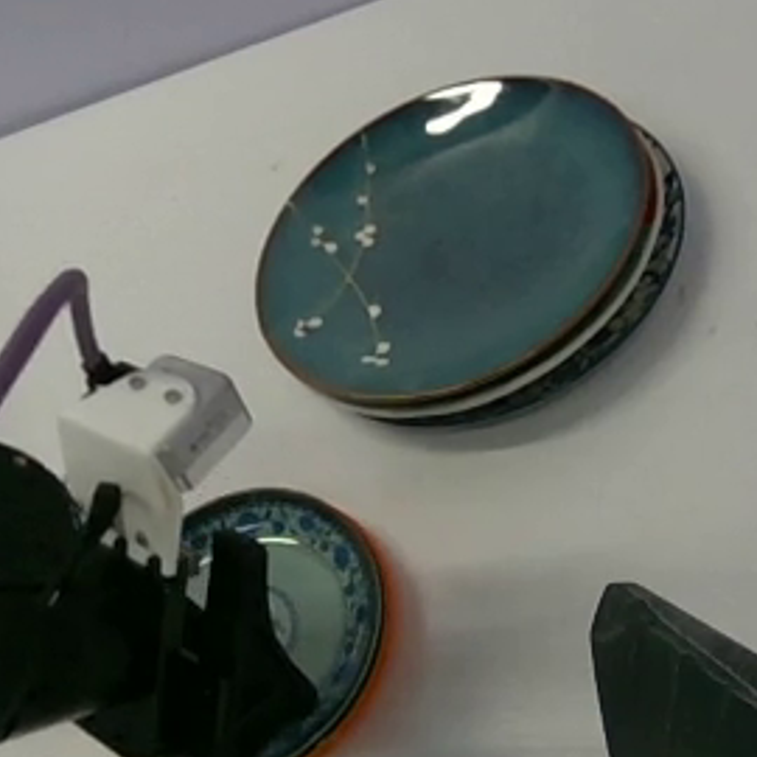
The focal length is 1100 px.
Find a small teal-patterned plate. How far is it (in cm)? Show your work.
Location: (469, 228)
Opposite edges: (275, 354), (634, 130)
Apparent span = √((634 − 275)² + (354 − 130)²) = 423 px
Physical span ≈ 21.3 cm
Distance = focal length × physical span / apparent span = 1100 × 21.3 / 423 = 55.4 cm
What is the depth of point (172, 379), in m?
0.368
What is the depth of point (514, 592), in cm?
50.0
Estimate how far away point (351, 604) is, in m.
0.519
